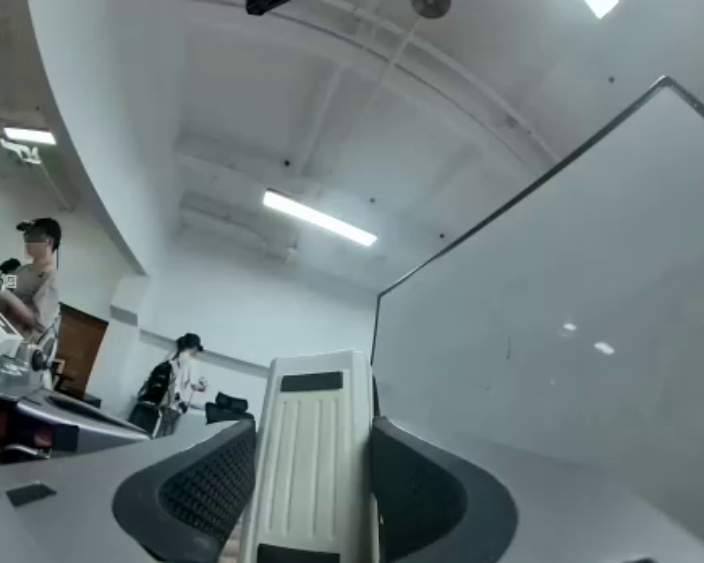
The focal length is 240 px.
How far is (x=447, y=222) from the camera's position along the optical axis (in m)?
3.161

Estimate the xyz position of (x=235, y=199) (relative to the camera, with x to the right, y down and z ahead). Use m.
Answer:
(-1.547, -1.126, 3.001)

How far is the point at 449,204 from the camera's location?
114.81 inches

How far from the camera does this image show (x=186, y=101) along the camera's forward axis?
78.72 inches

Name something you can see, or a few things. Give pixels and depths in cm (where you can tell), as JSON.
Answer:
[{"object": "whiteboard", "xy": [614, 319]}, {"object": "eraser", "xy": [309, 482], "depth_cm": 7.8}]

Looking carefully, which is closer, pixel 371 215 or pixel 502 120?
pixel 502 120

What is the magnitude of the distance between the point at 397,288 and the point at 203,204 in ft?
10.855

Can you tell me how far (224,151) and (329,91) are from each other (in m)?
1.491

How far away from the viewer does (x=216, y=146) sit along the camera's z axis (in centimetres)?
251.8

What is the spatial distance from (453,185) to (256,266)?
9.623 feet

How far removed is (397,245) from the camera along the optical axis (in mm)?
3635

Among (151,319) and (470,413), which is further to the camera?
(151,319)

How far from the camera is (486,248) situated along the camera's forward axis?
668 millimetres

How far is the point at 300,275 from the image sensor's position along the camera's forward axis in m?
3.834

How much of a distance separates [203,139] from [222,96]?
0.713 metres

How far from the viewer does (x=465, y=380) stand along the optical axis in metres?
0.574

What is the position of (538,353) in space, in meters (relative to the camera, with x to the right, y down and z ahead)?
(0.379, 0.138, 0.427)

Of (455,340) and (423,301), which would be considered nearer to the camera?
(455,340)
